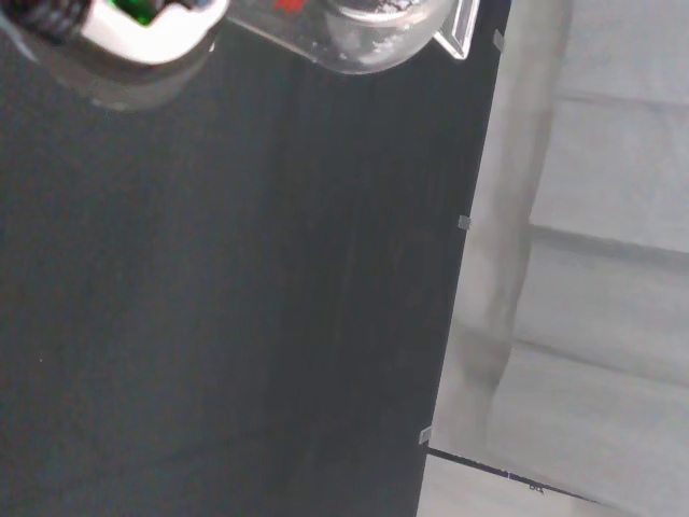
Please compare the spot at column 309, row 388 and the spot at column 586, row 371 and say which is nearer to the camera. Closer: the spot at column 309, row 388
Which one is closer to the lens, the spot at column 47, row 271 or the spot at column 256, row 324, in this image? The spot at column 47, row 271 is nearer.
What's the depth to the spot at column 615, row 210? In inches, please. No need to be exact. 43 inches.
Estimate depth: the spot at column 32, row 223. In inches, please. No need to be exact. Roughly 13 inches.
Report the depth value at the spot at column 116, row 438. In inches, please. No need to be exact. Somewhere near 16 inches.
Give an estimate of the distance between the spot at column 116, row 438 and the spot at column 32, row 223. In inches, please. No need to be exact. The distance is about 6 inches.
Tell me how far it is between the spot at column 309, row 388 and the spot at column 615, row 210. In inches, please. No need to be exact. Roughly 28 inches.
